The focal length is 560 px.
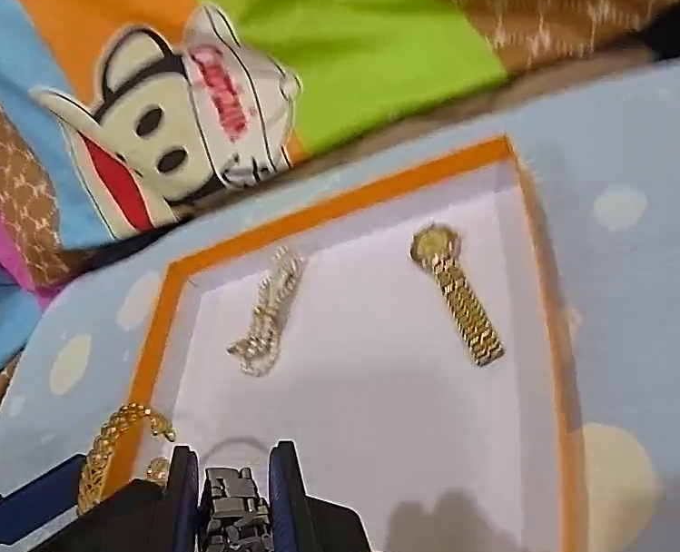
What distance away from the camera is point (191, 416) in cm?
28.1

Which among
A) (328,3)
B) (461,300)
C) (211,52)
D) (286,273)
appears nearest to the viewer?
(461,300)

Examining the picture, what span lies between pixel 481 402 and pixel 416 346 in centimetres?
4.2

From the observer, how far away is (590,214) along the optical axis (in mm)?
223

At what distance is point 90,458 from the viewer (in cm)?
21.4

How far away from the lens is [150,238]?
0.49 meters

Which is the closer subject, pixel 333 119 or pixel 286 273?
pixel 286 273

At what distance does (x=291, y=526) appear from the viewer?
0.282ft

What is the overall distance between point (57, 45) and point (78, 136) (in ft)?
0.28

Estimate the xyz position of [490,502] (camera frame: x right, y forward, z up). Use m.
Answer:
(0.054, 0.178, -0.075)

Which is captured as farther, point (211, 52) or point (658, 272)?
point (211, 52)

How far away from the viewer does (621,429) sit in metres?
0.17

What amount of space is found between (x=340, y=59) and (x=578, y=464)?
1.024 feet

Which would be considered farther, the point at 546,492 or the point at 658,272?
the point at 658,272

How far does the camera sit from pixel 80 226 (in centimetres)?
48.6

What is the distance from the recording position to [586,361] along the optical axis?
7.46 inches

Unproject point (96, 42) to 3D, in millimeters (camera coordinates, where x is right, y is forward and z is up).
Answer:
(-186, 397, 194)

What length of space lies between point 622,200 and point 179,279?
0.797 ft

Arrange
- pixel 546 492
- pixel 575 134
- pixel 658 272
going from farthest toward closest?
pixel 575 134 → pixel 658 272 → pixel 546 492

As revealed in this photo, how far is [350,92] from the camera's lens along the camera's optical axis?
382 mm

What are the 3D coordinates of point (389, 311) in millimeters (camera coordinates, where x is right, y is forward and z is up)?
(22, 254, -16)

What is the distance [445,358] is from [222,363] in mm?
126

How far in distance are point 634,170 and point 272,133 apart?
0.26 metres
